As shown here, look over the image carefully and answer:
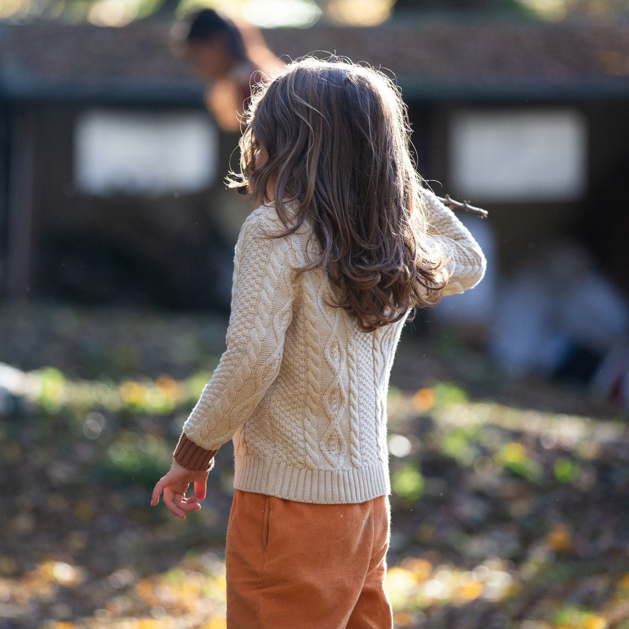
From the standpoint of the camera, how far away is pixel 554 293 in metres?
20.5

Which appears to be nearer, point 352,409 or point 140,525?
point 352,409

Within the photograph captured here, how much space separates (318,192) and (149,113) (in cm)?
2053

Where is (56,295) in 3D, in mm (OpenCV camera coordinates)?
(-3161, -232, 20625)

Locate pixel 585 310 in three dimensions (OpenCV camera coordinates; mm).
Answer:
(3144, -44, 19547)

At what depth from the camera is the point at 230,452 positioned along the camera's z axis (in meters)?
10.8

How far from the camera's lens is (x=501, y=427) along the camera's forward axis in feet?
37.2

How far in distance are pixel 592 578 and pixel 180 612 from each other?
189 cm

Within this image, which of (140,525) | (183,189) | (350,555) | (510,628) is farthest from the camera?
(183,189)

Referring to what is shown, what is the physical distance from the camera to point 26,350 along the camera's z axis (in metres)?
14.6

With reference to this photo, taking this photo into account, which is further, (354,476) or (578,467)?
(578,467)

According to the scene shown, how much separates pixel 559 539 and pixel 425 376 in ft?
26.3

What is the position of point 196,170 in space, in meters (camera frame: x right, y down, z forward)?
(-1.69, -2.05, 24.03)

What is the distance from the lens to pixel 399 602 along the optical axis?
24.0 feet

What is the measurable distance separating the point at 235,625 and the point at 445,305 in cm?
1755

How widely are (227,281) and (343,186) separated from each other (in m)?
17.8

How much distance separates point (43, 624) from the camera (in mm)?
6687

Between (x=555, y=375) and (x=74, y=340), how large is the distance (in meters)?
5.88

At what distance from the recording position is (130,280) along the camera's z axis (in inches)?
814

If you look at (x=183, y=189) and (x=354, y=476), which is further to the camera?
(x=183, y=189)

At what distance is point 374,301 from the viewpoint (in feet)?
12.0

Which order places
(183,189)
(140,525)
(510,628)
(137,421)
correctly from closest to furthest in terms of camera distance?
(510,628) < (140,525) < (137,421) < (183,189)

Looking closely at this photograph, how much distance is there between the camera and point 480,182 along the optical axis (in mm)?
23281
